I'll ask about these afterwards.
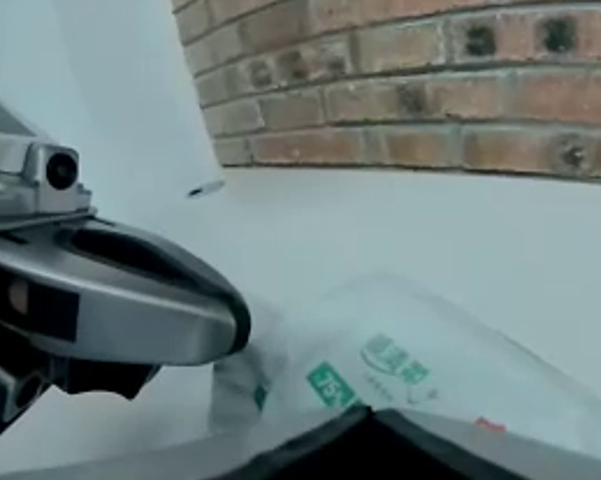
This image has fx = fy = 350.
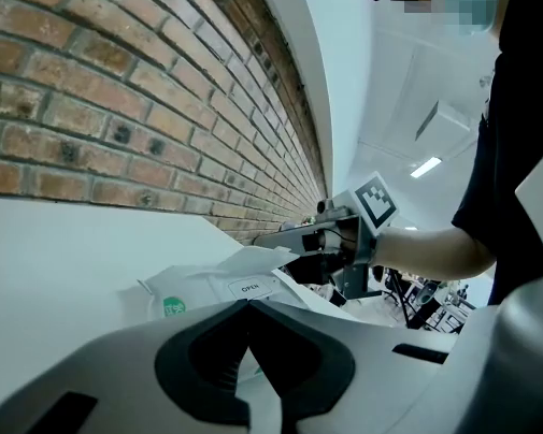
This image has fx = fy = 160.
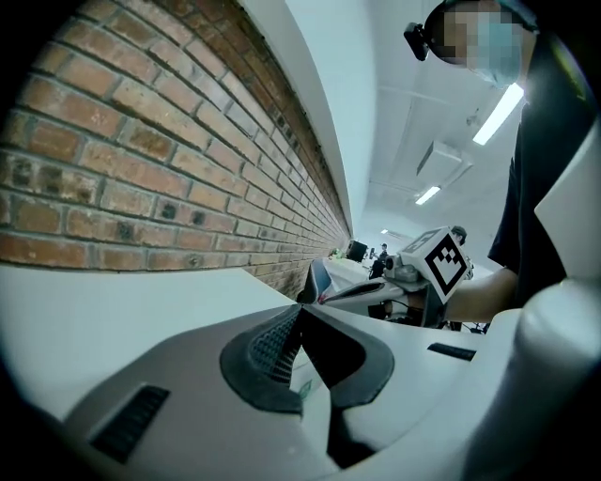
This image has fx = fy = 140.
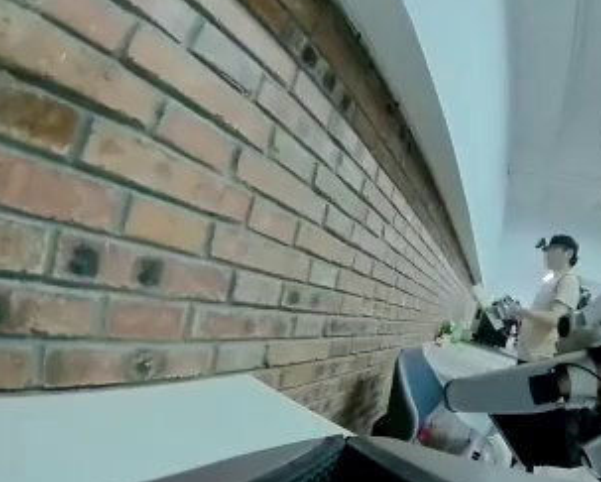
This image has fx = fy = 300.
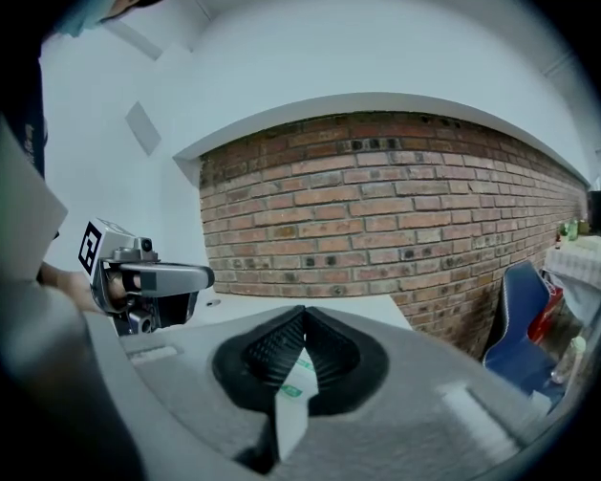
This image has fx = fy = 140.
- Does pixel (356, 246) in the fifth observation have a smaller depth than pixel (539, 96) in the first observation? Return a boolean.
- false
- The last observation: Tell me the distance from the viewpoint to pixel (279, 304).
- 21.5 inches
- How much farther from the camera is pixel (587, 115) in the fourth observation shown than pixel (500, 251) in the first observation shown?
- 70.7 inches
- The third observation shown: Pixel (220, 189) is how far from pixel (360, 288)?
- 16.0 inches
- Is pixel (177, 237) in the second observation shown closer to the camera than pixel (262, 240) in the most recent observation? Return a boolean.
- true
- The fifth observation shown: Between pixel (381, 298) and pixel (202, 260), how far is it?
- 31.7 inches
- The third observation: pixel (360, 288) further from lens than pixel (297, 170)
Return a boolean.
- false
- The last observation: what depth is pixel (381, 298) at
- 18.9 inches
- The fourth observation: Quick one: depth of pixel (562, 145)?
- 101.4 inches
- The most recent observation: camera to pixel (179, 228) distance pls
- 20.9 inches
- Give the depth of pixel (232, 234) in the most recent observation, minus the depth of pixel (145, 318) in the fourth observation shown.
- 9.9 inches
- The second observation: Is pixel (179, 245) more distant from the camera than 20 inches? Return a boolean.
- false
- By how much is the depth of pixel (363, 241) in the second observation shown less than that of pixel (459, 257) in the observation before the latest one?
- 73.7 inches
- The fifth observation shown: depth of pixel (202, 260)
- 24.8 inches
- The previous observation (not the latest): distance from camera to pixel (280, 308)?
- 22.0 inches
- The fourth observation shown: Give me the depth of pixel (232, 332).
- 18.6 inches
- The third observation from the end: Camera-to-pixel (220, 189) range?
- 13.8 inches
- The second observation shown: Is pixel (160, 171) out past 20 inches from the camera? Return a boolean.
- false
